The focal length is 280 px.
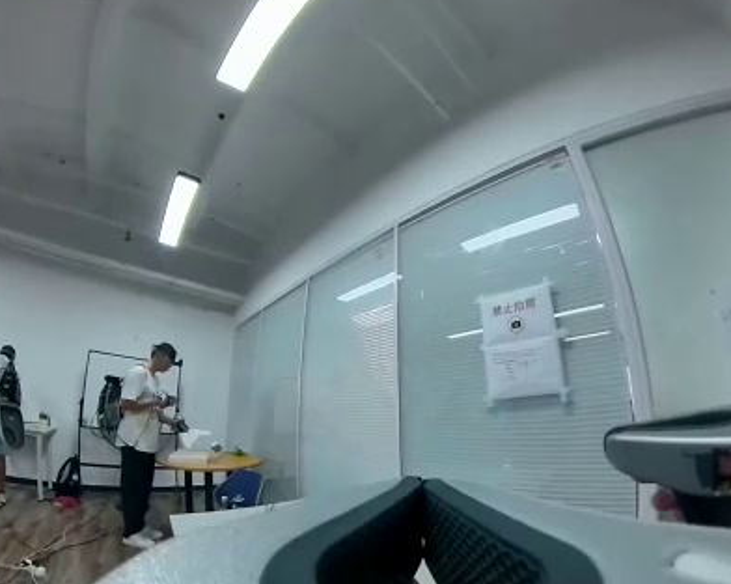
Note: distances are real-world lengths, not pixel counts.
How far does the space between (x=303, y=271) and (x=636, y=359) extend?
261.8cm

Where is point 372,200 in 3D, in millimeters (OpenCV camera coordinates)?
(39, -714, 2214)

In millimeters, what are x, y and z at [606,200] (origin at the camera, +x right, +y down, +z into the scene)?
(983, -435, 919)

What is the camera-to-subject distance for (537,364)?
927mm

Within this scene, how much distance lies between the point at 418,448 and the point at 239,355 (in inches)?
124.68

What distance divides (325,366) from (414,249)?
3.472ft

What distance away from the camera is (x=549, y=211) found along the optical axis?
109.7cm

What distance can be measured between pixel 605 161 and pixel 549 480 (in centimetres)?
140.7

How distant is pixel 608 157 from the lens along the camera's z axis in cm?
95.7

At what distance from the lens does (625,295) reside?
0.758 meters

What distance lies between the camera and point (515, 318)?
1.061 meters

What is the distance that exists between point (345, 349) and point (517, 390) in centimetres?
119.6

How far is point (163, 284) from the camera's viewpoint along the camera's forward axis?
11.264ft

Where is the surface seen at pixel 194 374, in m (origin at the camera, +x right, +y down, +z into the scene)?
(-2.415, 1.053, 3.668)

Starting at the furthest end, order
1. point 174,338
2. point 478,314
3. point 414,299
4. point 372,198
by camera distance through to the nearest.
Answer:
point 174,338 → point 372,198 → point 414,299 → point 478,314

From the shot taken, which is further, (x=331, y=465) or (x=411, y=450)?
(x=331, y=465)

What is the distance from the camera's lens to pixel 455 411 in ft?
3.755

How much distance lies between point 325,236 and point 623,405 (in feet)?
8.140

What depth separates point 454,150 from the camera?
1.700 meters

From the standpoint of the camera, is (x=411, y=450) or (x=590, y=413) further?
(x=411, y=450)

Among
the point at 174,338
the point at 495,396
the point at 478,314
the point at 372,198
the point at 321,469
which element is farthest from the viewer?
the point at 174,338

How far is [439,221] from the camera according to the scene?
1607 mm

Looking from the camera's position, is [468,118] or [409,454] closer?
[409,454]
